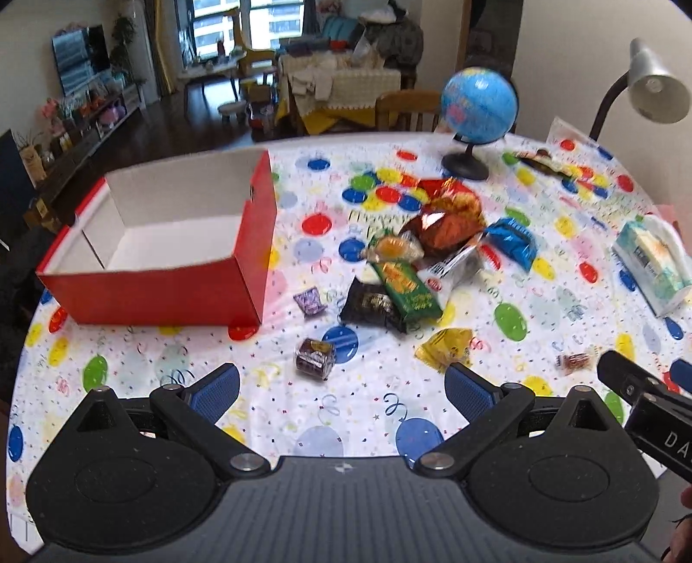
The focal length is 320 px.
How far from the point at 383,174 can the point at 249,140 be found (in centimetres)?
213.4

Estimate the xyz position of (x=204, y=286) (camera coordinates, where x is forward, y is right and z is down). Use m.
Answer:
(0.286, -0.130, -0.002)

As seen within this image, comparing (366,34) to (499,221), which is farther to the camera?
(366,34)

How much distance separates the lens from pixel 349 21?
2440 mm

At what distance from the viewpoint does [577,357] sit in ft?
0.977

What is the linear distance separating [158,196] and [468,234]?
0.450 metres

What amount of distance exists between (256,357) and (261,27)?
497.3cm

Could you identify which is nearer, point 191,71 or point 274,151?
point 274,151

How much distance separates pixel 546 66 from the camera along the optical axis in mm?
776

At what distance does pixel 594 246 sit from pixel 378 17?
6.740 feet

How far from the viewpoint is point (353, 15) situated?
2708mm

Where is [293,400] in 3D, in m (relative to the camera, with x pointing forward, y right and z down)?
(0.293, -0.046, 0.105)

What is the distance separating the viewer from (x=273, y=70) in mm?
3284

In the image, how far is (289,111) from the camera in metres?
1.892

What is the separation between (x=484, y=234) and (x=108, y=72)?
14.709 ft

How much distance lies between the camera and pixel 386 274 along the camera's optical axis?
1.120 ft

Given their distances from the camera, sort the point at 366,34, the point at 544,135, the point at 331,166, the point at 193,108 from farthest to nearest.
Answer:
the point at 193,108
the point at 366,34
the point at 544,135
the point at 331,166

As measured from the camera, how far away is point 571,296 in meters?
0.374

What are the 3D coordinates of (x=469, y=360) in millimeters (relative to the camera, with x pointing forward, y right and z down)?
(298, 125, 71)

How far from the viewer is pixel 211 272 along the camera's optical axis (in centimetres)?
27.1

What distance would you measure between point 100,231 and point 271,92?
9.204 ft

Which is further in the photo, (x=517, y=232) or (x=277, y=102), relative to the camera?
(x=277, y=102)

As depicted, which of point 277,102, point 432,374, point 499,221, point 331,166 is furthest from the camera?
point 277,102
